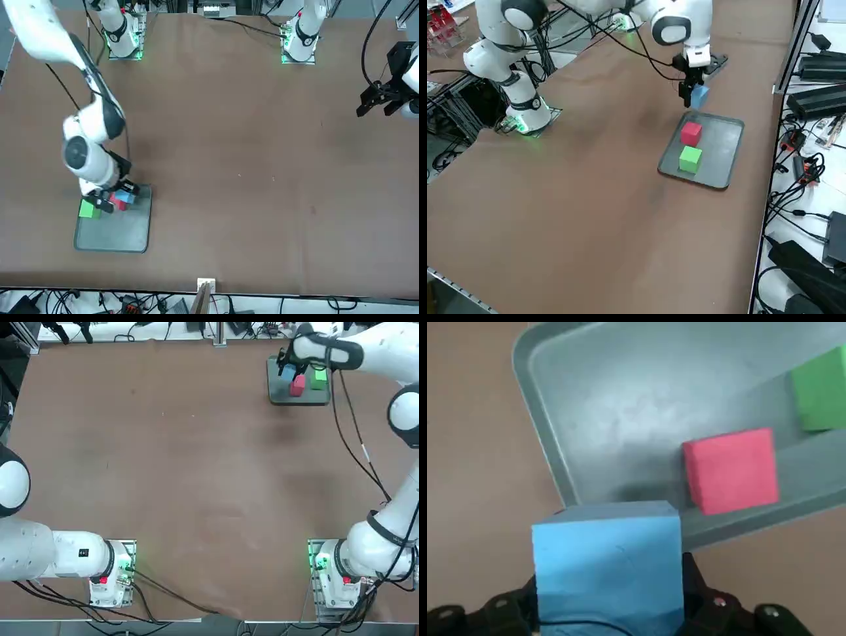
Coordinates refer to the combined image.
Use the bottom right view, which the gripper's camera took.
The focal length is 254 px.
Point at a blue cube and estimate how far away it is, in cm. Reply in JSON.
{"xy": [607, 560], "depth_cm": 10.3}
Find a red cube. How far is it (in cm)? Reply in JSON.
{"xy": [732, 470], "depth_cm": 19.5}
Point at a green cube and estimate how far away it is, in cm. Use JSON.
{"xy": [821, 395], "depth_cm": 20.9}
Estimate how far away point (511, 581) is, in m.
0.28
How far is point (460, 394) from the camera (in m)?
0.25
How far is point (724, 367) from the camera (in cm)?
24.3
